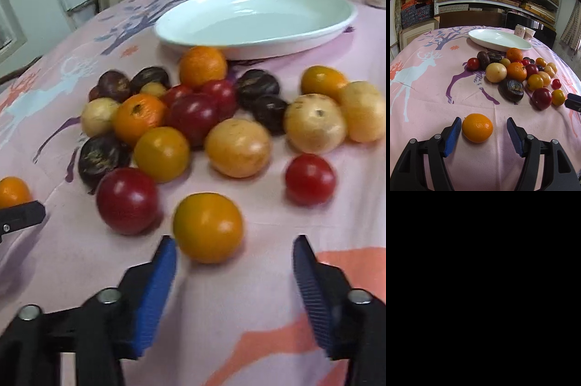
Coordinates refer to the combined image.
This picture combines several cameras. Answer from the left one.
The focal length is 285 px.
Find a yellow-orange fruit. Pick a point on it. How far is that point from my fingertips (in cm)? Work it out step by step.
Where the fingertips would meet: at (238, 249), depth ≈ 12.9 cm
Yellow-orange fruit: at (208, 227), depth ≈ 13.4 cm
Ahead = object depth − fingertip depth = 13.4 − 12.9 = 0.5 cm
Right of the fingertips ≈ -1.4 cm
Down from the fingertips ≈ -0.9 cm
Total distance = √(ahead² + right² + down²) = √(0.5² + (-1.4)² + (-0.9)²) = 1.7 cm
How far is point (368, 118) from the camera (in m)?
0.169
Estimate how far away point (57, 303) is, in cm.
13.9
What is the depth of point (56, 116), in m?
0.290
